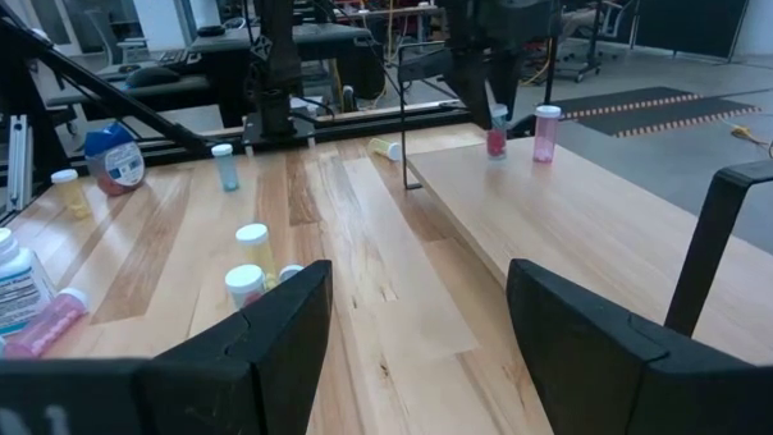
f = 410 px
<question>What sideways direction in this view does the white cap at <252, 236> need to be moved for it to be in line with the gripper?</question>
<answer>right</answer>
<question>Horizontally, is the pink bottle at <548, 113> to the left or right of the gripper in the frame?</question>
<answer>right</answer>
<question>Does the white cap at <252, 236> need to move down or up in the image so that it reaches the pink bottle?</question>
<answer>up</answer>
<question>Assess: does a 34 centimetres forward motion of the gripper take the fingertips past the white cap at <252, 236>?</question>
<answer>yes</answer>
